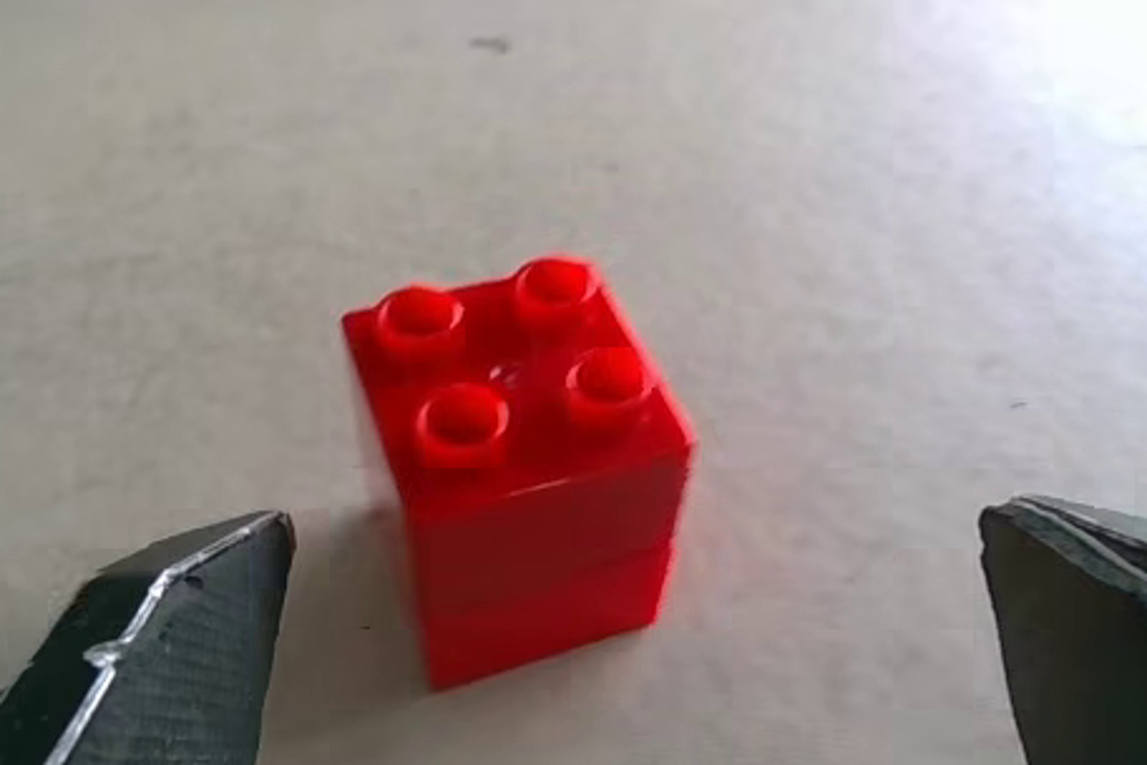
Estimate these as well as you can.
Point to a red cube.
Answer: x=519, y=464
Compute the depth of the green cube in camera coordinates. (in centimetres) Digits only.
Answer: Can't see any green cube
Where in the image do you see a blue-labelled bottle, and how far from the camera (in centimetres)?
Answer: Not in frame
